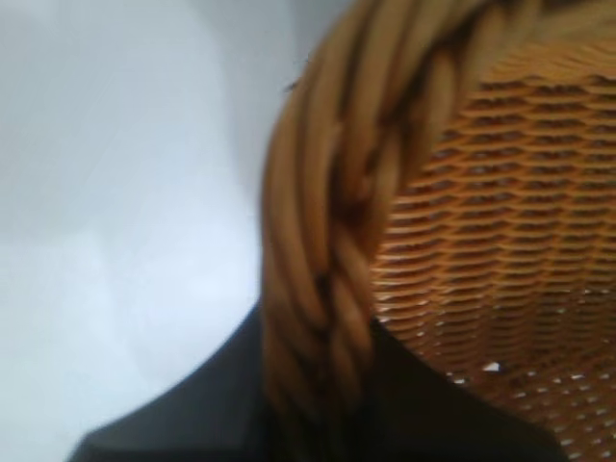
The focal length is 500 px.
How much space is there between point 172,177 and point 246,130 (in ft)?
0.107

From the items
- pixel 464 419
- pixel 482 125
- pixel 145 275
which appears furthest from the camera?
pixel 145 275

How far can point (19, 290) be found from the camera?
0.190m

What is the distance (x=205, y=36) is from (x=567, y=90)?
11.5cm

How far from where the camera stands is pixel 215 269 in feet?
0.679

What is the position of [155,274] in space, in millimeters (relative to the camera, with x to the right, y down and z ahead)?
(-64, 23, 202)

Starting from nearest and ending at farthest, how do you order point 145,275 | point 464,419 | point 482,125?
point 464,419
point 482,125
point 145,275

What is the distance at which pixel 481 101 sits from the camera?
0.492 ft

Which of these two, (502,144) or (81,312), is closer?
(502,144)

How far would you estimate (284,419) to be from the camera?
86mm

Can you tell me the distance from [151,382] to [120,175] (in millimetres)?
104

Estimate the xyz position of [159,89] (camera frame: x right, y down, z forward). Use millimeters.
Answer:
(-52, -43, 168)

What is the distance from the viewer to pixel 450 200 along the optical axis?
0.545 ft

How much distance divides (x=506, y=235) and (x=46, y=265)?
0.170 m

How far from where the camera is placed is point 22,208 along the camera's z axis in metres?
0.176

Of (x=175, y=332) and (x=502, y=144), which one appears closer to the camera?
(x=502, y=144)

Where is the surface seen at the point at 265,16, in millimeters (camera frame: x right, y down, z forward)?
(-16, -66, 165)

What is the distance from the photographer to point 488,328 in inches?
7.82

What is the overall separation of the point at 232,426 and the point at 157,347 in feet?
0.569

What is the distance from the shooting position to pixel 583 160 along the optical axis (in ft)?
0.552

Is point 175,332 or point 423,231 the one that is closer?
point 423,231

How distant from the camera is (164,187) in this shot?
0.185 meters

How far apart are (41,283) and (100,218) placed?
0.117 feet
